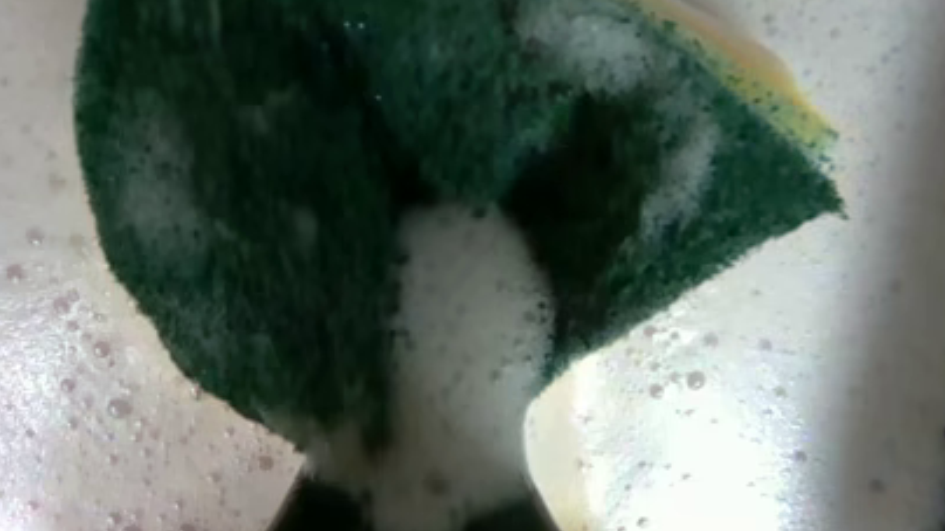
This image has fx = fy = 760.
Needed: the hand-frame displacement taking the fingertips to the wet green sponge. (in cm) Format: JSON Count left and up and forward as positive. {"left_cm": 0.5, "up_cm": 4.5, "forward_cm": 0.9}
